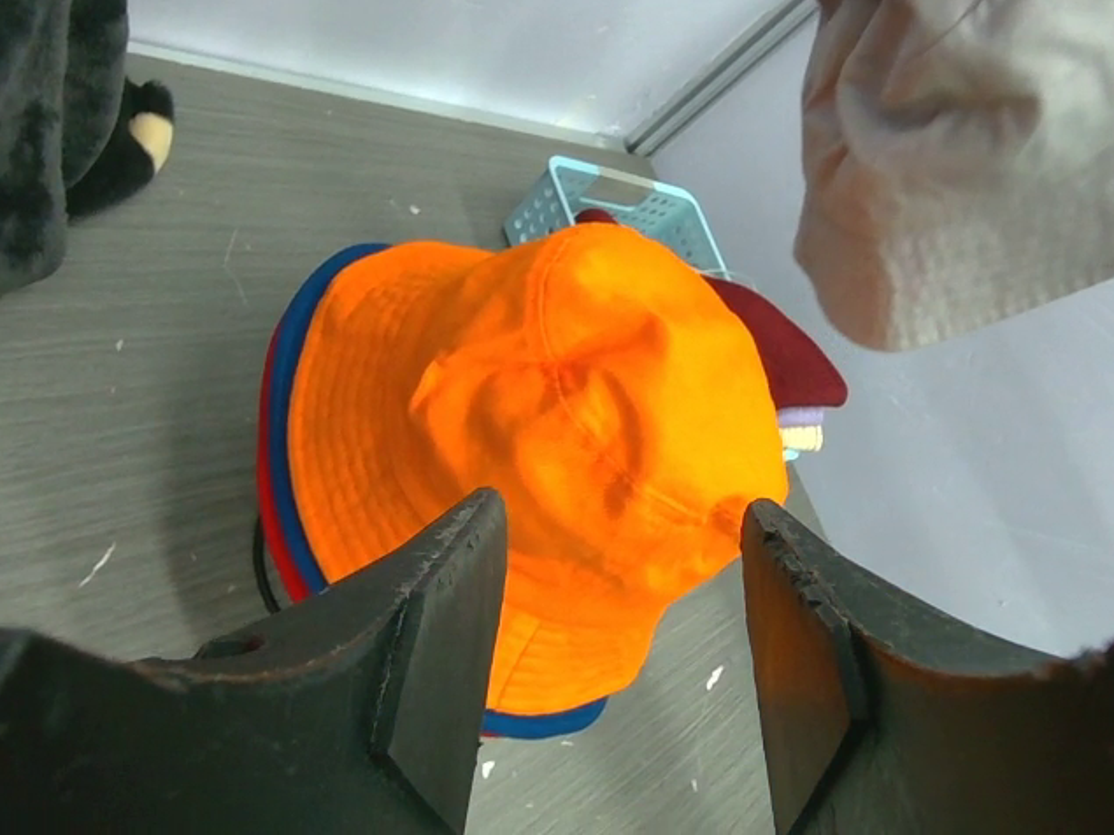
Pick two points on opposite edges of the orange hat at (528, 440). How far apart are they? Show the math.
Physical size ≈ 21.6 cm
Opposite edges: (332, 280), (700, 581)
Size in pixels = √((700 - 332)² + (581 - 280)²) = 475 px
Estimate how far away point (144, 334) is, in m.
0.420
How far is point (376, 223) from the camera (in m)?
0.574
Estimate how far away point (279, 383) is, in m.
0.339
